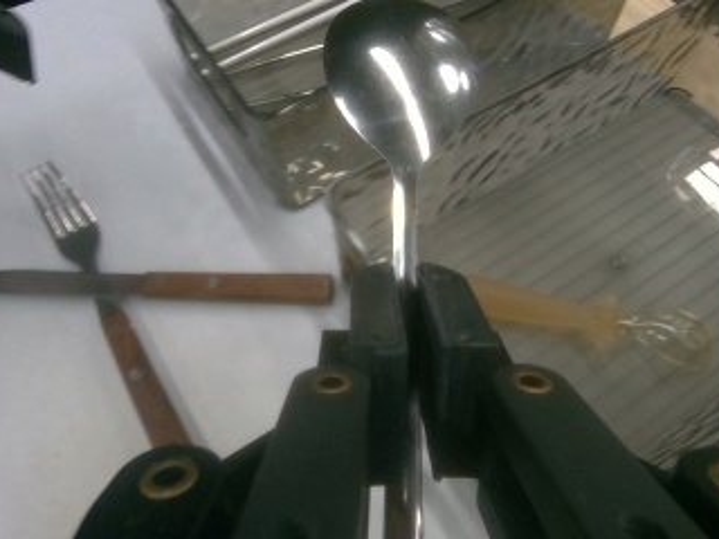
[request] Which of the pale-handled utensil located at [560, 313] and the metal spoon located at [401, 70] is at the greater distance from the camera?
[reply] The pale-handled utensil
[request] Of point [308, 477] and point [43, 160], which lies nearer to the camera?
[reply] Point [308, 477]
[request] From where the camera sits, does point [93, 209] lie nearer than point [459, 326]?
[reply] No
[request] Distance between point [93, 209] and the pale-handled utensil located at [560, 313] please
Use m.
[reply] 0.262m
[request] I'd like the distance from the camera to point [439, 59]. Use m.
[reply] 0.095m
